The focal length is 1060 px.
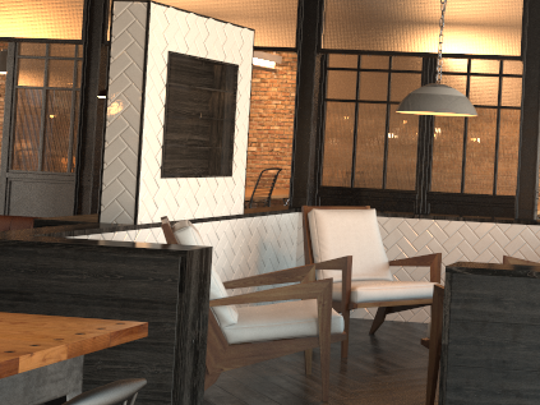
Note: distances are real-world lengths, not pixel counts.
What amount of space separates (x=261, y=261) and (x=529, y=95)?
2.53m

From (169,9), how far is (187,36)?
0.85 feet

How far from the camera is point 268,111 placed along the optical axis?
48.7 feet

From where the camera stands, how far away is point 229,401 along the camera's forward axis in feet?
19.1

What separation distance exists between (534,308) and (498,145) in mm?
5487

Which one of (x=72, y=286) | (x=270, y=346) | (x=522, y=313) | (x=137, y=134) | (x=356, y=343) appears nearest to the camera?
(x=522, y=313)

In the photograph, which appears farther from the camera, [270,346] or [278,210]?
[278,210]

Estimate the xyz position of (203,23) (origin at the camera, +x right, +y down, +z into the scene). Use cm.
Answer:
(-39, -113, 713)

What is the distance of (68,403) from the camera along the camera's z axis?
274cm

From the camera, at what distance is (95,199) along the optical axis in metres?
10.3

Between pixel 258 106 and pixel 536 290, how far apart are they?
10.6 metres

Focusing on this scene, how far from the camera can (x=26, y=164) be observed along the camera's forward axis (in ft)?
38.8

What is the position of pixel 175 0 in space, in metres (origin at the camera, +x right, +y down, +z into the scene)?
(-0.78, -1.77, 9.95)

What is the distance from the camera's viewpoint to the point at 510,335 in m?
4.57

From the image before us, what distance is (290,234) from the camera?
8.60 m

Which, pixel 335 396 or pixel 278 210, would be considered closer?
pixel 335 396

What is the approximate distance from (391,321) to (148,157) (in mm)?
2595

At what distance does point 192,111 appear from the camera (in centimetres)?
711

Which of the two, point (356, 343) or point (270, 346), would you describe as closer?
point (270, 346)

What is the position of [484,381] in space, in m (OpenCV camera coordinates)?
(0.91, 0.79, 4.62)

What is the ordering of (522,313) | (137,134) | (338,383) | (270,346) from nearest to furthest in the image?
(522,313)
(270,346)
(338,383)
(137,134)

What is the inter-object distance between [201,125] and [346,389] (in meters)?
2.08

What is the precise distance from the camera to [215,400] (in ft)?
19.2
